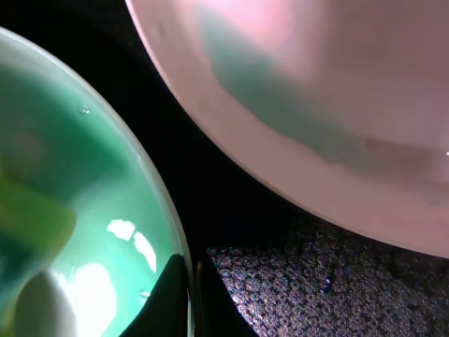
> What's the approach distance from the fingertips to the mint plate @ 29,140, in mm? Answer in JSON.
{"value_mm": 32}
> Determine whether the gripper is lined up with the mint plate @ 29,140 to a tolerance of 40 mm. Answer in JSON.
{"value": false}
